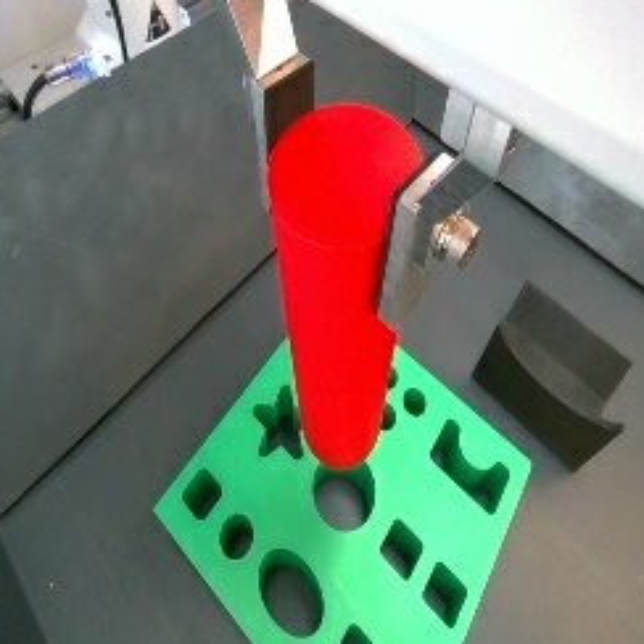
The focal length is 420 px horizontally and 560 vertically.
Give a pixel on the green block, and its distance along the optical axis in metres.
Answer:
[246, 502], 0.335 metres

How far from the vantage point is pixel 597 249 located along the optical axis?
0.533 metres

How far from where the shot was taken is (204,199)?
450 millimetres

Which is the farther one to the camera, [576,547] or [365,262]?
[576,547]

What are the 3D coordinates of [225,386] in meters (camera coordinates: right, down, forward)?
(-0.102, 0.051, 0.434)

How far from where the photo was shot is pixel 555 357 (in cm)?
46.2

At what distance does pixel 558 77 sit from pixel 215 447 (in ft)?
1.100

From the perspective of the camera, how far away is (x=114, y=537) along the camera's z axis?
1.192 feet

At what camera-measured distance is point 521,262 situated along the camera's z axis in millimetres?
530

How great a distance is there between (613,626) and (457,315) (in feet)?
0.843

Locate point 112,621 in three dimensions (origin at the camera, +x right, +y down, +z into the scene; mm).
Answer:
(-174, 187, 335)

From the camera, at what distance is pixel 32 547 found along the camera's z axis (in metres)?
0.356

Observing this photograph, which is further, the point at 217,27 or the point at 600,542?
the point at 217,27

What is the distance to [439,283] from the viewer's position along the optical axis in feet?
1.668

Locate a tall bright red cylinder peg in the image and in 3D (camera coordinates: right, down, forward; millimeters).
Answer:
(333, 291), at (4, -8, 141)

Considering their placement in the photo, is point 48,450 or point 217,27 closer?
point 48,450

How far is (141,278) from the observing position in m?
0.417

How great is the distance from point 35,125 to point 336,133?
0.339 m

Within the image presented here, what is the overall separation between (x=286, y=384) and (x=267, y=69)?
266 mm
